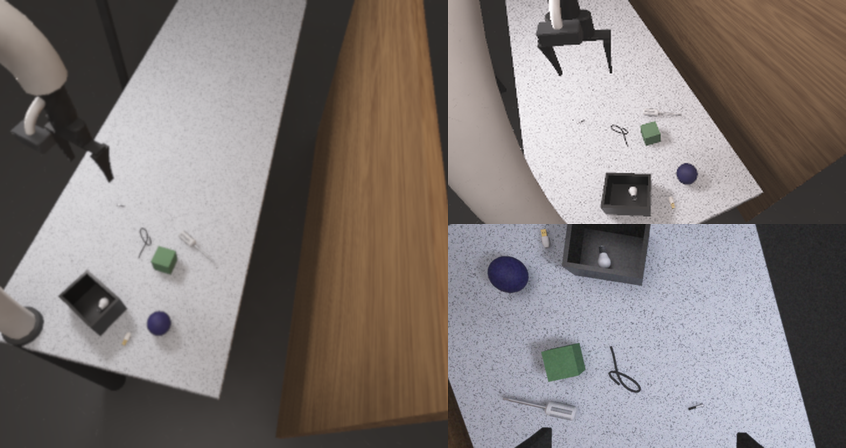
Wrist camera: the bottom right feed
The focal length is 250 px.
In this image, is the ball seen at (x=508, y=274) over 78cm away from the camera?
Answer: No.
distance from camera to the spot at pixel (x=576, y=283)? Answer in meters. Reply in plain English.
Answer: The distance from the camera to the spot at pixel (x=576, y=283) is 0.422m.
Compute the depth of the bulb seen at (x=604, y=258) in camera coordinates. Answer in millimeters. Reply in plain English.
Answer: From the viewpoint of this photo, the bulb seen at (x=604, y=258) is 397mm away.
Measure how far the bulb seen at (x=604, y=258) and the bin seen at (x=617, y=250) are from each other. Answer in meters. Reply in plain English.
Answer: Measured point to point, the bulb seen at (x=604, y=258) and the bin seen at (x=617, y=250) are 0.035m apart.
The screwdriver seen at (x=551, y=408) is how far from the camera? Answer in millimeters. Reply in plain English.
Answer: The screwdriver seen at (x=551, y=408) has a depth from the camera of 408mm.
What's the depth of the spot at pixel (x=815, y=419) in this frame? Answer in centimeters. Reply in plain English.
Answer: The spot at pixel (x=815, y=419) has a depth from the camera of 127.0cm.
